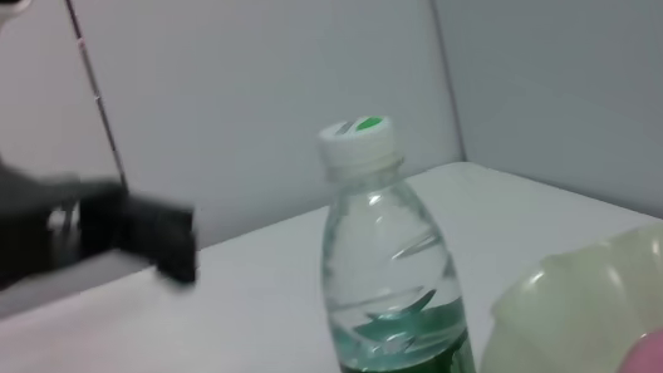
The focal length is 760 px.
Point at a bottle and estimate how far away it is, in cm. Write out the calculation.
Position in the image: (392, 289)
Edge pixels: (326, 302), (455, 277)
Apparent size = sqrt((455 - 326)^2 + (302 - 277)^2) = 131 px
True size ≈ 5.6 cm
Depth = focal length * true size / apparent size = 760 * 5.6 / 131 = 32.5 cm
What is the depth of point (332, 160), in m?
0.307
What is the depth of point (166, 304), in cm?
64.6
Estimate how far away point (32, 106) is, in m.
0.712
